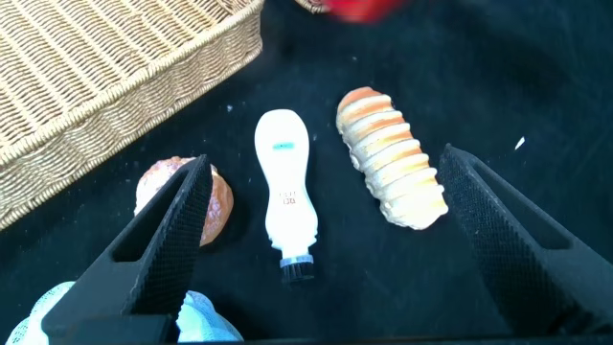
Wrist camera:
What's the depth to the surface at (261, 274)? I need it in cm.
26
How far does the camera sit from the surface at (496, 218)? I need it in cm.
9
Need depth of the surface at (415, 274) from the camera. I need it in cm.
27
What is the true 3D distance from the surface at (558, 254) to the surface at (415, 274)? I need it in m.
0.21
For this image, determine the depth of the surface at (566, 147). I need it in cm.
35
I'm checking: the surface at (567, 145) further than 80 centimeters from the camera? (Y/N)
N
